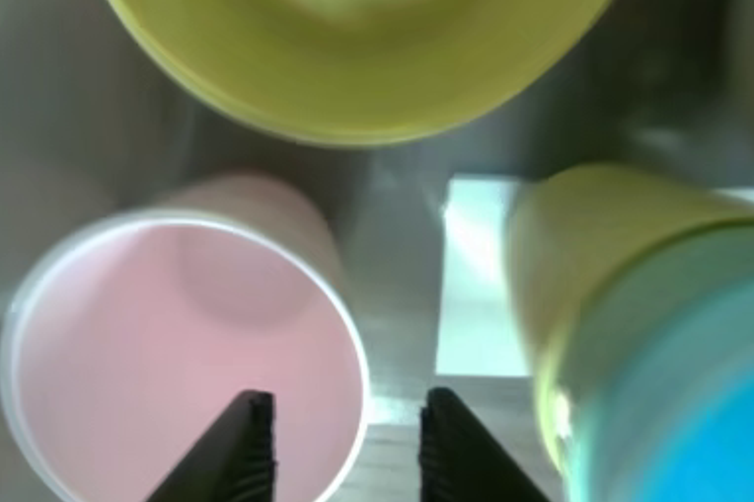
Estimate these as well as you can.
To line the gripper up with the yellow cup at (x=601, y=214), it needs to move 7 cm to the right.
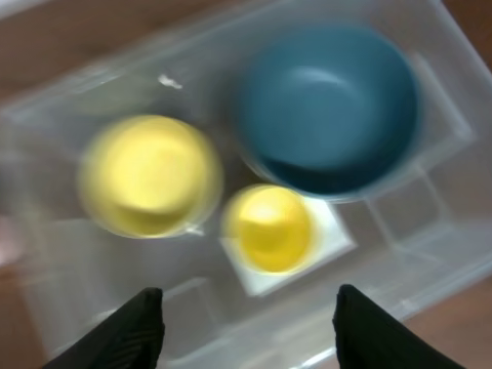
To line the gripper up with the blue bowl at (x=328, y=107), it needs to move 9 cm to the right.
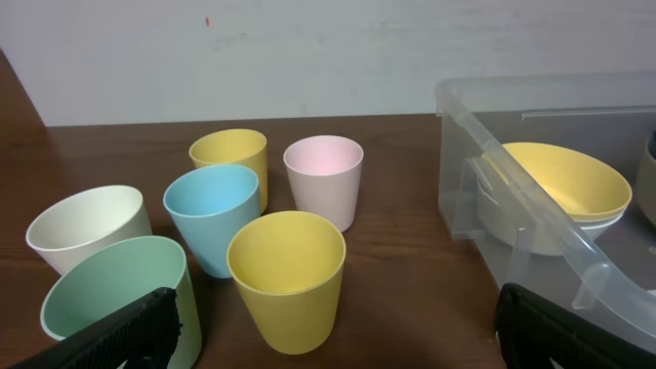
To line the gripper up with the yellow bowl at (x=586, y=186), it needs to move 24 cm to the right.
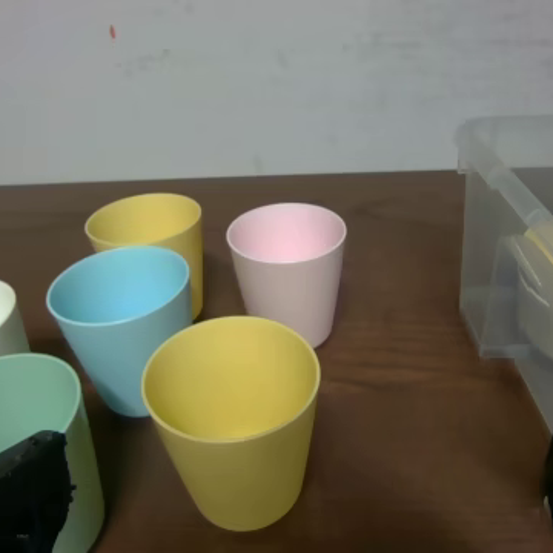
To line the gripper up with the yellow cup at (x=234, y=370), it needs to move 3 cm to the left.
